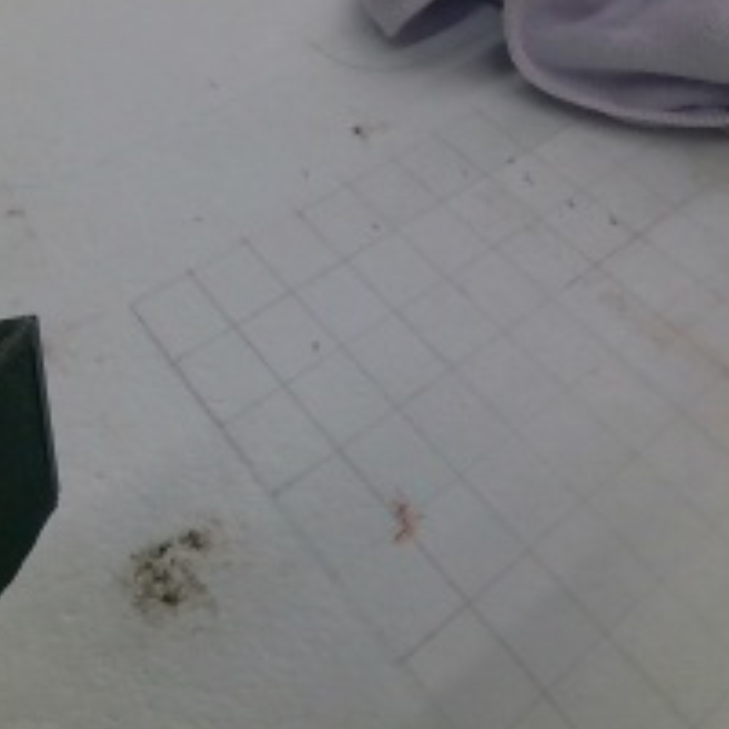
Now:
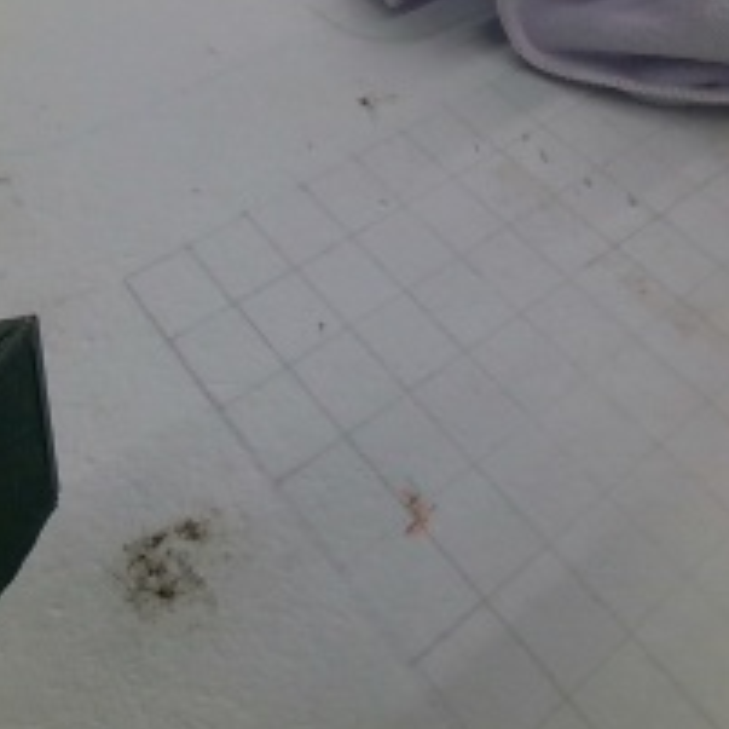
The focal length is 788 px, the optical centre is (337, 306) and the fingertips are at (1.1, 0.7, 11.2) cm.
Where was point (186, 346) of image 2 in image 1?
[189, 367]
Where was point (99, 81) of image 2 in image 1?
[106, 116]
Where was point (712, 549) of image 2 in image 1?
[684, 553]
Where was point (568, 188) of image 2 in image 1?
[552, 210]
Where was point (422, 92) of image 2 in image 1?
[413, 120]
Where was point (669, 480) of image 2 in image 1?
[644, 488]
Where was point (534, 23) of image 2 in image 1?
[534, 42]
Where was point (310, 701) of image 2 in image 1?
[304, 699]
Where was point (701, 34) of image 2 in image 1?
[688, 51]
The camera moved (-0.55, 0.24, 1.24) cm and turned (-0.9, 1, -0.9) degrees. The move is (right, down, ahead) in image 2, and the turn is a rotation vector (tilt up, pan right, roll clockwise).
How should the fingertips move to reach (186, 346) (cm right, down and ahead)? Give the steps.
Same point in image 1: (189, 367)
Lens distortion: small
Without the rotation = (189, 367) rotated by (0.9, -1, 0.9) degrees = (174, 352)
Disparity in x = 174 - 186 = -12 px
Pixels from centre = 174 - 337 = -163 px
Depth = (focal length × move right - pixels from centre × move ahead) / disparity = (788 × (-0.55) - (-163) × 1.24) / (-12) = (-433.4 - (-202.12)) / (-12) = -231.28 / (-12) = 19.3 cm
Right of the camera = (x - centre x) × depth / focal length = (186 - 337) × 19.3 / 788 = -3.7 cm
Down from the camera = (y - centre y) × depth / focal length = (346 - 306) × 19.3 / 788 = 1.0 cm
From the fingertips = (right, down, depth) - fingertips = (-3.7, 1.0, 19.3) - (1.1, 0.7, 11.2) = (-4.8, 0.3, 8.1) cm
Between the fingers? no
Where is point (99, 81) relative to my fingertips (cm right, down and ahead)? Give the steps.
Same point in image 1: (106, 116)
Lens distortion: small
Without the rotation = (106, 116) rotated by (0.9, -1, 0.9) degrees = (93, 98)
Disparity in y = 98 - 81 = 17 px
Pixels from centre = 98 - 306 = -208 px
Depth = (focal length × move down - pixels from centre × move ahead) / disparity = (788 × 0.24 - (-208) × 1.24) / 17 = (189.12 - (-257.92)) / 17 = 447.04 / 17 = 26.3 cm
Right of the camera = (x - centre x) × depth / focal length = (99 - 337) × 26.3 / 788 = -7.9 cm
Down from the camera = (y - centre y) × depth / focal length = (81 - 306) × 26.3 / 788 = -7.5 cm
From the fingertips = (right, down, depth) - fingertips = (-7.9, -7.5, 26.3) - (1.1, 0.7, 11.2) = (-9.0, -8.2, 15.1) cm
Between the fingers? no
